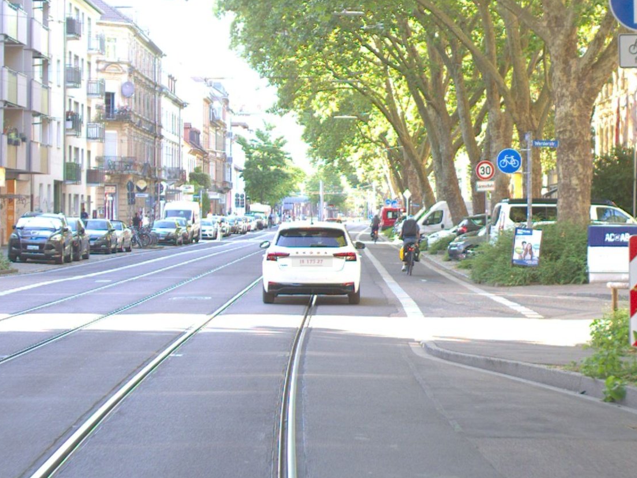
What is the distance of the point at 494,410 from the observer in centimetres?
1612

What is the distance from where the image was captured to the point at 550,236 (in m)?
46.8

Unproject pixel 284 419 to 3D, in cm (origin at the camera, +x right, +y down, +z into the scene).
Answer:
(-26, 136, 1498)

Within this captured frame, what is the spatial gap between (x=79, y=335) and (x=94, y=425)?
34.4ft

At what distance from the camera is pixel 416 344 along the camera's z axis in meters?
24.6

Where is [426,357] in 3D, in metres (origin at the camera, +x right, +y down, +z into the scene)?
(1.21, 1.32, 22.14)

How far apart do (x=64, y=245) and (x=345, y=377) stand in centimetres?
4761

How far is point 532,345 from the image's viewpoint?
78.5 ft

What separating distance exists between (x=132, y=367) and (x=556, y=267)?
27636 mm

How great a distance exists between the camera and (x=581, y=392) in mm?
18404

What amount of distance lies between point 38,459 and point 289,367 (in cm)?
788

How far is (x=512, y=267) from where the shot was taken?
47.1 m

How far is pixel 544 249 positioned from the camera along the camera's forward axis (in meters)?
46.8

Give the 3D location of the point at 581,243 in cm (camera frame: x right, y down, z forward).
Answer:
(629, 11, 4725)

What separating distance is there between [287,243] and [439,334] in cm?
764

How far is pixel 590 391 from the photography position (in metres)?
18.3

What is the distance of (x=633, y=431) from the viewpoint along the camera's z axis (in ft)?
48.9
